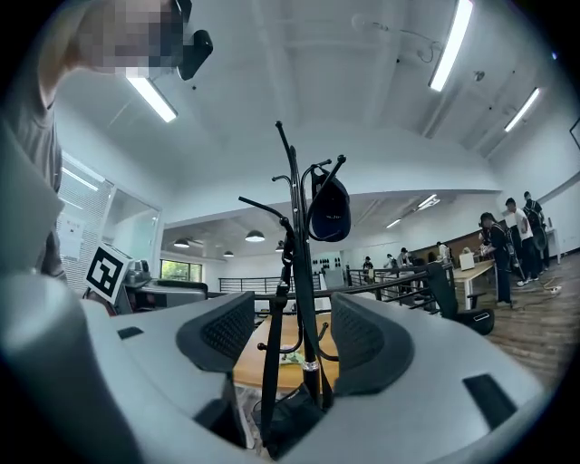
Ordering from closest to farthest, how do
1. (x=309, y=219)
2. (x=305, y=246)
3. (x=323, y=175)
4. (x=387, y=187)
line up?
1. (x=305, y=246)
2. (x=309, y=219)
3. (x=323, y=175)
4. (x=387, y=187)

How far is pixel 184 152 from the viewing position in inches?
87.03

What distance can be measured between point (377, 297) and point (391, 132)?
112.40 inches

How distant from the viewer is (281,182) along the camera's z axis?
77.14 inches

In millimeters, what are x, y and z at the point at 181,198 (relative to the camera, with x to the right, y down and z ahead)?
(-2092, -606, 2224)

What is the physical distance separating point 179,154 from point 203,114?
1080mm

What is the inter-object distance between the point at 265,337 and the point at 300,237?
1000mm

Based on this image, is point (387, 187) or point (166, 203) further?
point (166, 203)

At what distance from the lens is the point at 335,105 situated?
1.786m

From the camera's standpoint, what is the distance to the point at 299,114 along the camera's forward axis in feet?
6.464

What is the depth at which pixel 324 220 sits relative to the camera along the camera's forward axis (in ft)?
1.513

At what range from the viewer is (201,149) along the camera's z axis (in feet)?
7.415

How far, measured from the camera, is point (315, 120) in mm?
2085

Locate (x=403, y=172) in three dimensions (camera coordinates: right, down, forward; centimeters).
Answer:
(178.1, -88.6, 169.3)

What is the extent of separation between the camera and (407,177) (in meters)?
1.663

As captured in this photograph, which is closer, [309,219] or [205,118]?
[309,219]

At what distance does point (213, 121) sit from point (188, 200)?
1.491m
